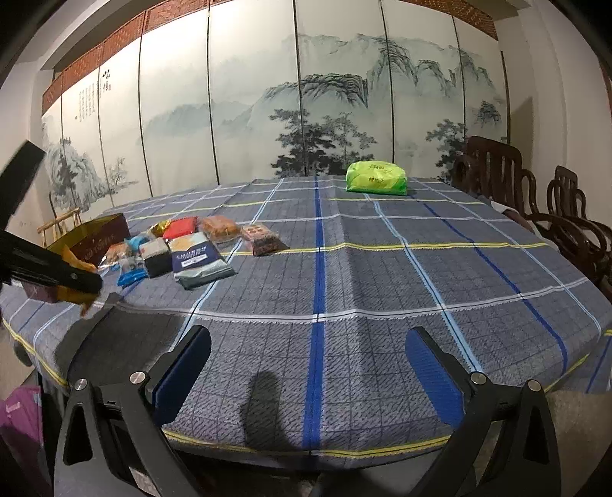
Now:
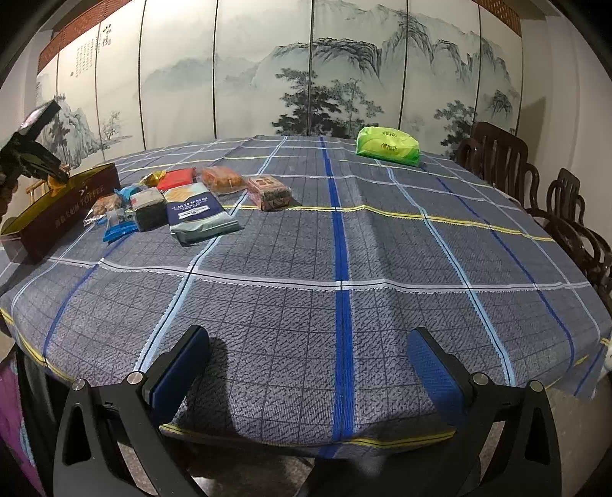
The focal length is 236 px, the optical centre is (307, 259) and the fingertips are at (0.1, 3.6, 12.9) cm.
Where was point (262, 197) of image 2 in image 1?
[253, 244]
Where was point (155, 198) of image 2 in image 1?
[161, 248]
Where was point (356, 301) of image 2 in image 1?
[329, 330]
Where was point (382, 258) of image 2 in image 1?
[356, 290]
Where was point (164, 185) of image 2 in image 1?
[169, 235]
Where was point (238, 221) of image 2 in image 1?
[232, 267]
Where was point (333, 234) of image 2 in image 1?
[314, 272]
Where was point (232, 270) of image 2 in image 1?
[226, 310]
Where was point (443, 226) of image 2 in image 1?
[423, 253]
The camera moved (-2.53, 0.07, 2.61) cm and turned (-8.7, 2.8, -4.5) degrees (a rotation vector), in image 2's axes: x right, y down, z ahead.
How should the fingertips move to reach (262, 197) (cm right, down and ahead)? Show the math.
Same point in image 1: (253, 244)
Lens distortion: small
Without the rotation = (253, 244) rotated by (8.7, -2.8, 4.5) degrees = (242, 202)
Disparity in x = 242 − 262 = -20 px
Pixels from centre = 242 − 307 = -65 px
Depth = (focal length × move right − pixels from centre × move ahead) / disparity = (236 × (-2.53) − (-65) × 2.61) / (-20) = (-597.08 − (-169.65)) / (-20) = -427.43 / (-20) = 21.4 cm
Right of the camera ≈ -4.2 cm
Down from the camera ≈ -5.8 cm
Offset = (right, down, depth) − fingertips = (-4.2, -5.8, 21.4) − (0.1, 3.6, 12.9) = (-4.3, -9.4, 8.5) cm
Between the fingers? no
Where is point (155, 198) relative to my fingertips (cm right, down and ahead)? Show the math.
Same point in image 1: (161, 248)
Lens distortion: too large to triangulate
Estimated depth ≈ 19.9 cm
Right of the camera ≈ -15.5 cm
Down from the camera ≈ -6.2 cm
Offset = (right, down, depth) − fingertips = (-15.5, -6.2, 19.9) − (0.1, 3.6, 12.9) = (-15.6, -9.8, 7.0) cm
Between the fingers? no
